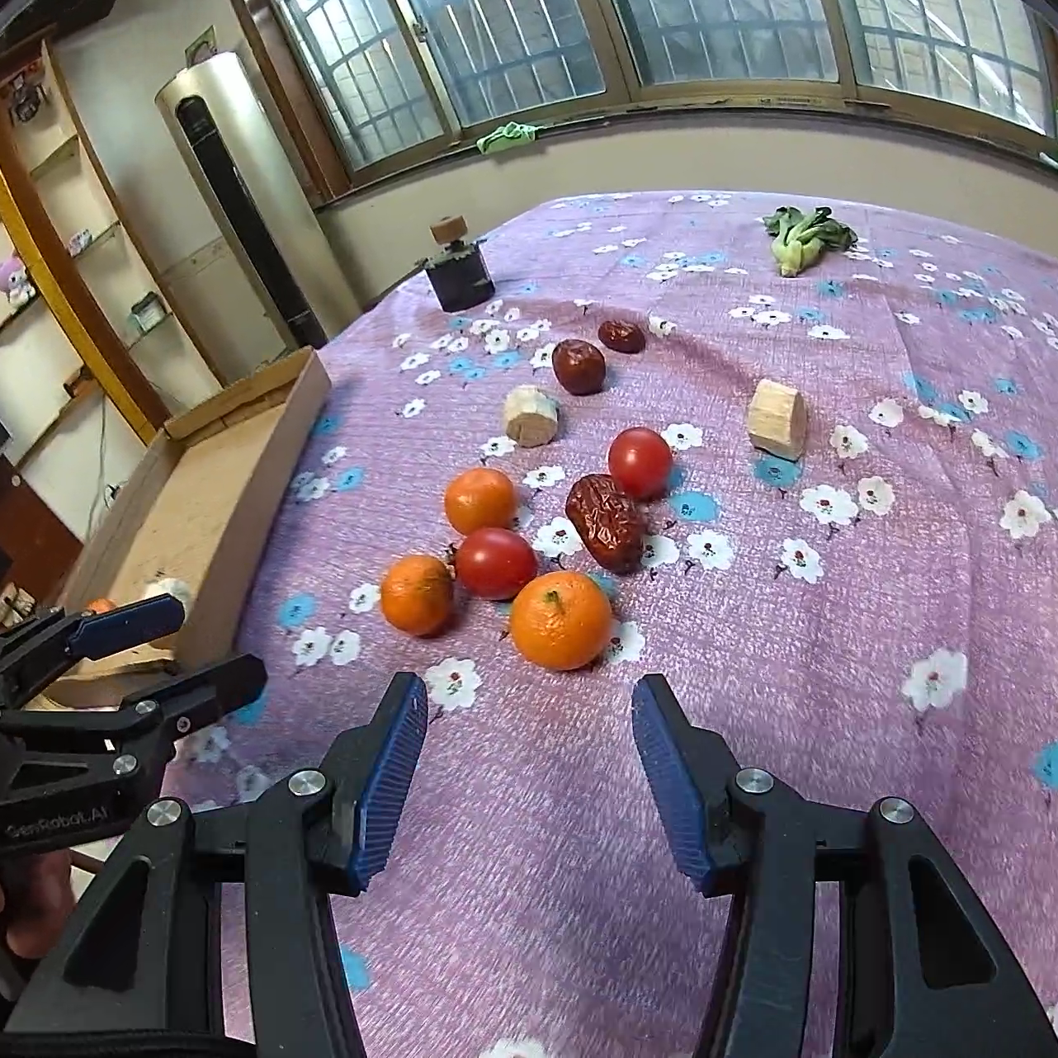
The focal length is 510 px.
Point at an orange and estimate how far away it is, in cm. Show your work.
Position in the image: (561, 620)
Opposite edges: (508, 621), (611, 621)
Span in pixels = 611 - 508 = 103 px
Real span ~ 3.6 cm
Distance from the camera = focal length * real span / span in pixels = 510 * 3.6 / 103 = 17.8 cm
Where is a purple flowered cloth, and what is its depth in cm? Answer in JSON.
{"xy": [932, 612], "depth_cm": 14.1}
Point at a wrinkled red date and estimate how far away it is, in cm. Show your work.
Position in the image: (606, 519)
Opposite edges: (583, 539), (636, 506)
Span in pixels = sqrt((636 - 583)**2 + (539 - 506)**2) = 62 px
Real span ~ 2.5 cm
Distance from the camera = focal length * real span / span in pixels = 510 * 2.5 / 62 = 20.6 cm
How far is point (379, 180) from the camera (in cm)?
147.2
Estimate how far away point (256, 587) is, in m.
0.269
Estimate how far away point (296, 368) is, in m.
0.389
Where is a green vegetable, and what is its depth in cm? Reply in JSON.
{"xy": [804, 236], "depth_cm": 33.3}
